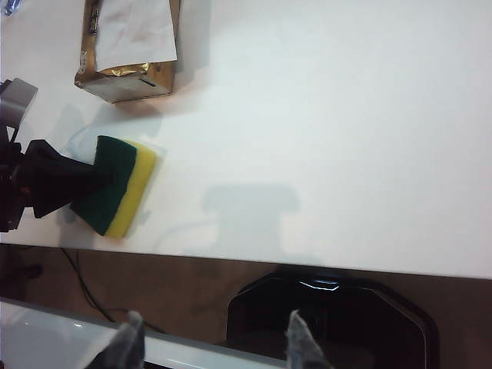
Would swinging the camera left bring the sponge closer to the middle of the image?
Answer:
yes
Which image direction, left or right, takes a centred tool toward the box @ column 147, row 80?
Answer:
left
